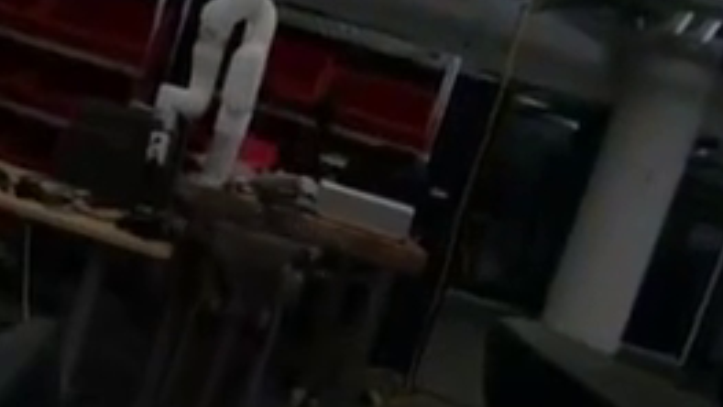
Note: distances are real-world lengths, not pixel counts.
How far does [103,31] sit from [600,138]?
103.74 inches

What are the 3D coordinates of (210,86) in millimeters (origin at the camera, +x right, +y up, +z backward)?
(-460, 353, -2663)

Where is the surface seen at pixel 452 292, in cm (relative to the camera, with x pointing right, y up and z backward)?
(45.1, -46.9, -482.2)

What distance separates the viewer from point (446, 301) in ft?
15.849

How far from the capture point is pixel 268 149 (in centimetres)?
315.1

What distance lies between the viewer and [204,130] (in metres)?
2.723

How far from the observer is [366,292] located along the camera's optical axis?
10.656ft

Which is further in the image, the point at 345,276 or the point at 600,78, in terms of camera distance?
the point at 600,78

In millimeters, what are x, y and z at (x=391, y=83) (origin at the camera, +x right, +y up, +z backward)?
(124, 560, -4274)

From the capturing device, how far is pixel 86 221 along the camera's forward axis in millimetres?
2674

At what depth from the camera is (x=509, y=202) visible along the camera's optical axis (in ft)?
15.931

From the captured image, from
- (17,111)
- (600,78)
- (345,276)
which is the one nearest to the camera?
(345,276)

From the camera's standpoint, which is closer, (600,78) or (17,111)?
(17,111)

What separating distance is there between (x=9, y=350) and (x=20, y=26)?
3.982m

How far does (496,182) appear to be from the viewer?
4.837m

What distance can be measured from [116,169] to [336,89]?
1521mm

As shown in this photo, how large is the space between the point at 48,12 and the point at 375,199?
6.292ft

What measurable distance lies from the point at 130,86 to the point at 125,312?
111.3 cm

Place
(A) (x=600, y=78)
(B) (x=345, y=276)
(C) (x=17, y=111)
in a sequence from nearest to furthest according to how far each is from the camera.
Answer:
1. (B) (x=345, y=276)
2. (C) (x=17, y=111)
3. (A) (x=600, y=78)

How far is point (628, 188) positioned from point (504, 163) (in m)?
0.634

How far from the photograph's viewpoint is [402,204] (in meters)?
2.755

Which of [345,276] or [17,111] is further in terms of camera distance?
[17,111]

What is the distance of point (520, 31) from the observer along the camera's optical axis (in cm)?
481.4
